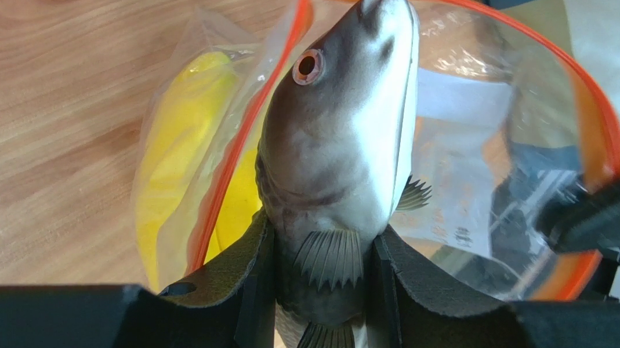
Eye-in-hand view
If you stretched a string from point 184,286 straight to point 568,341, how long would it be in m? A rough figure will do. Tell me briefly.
roughly 0.06 m
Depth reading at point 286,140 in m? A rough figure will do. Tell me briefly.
0.11 m, roughly.
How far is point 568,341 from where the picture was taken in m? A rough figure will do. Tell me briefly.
Roughly 0.03 m.
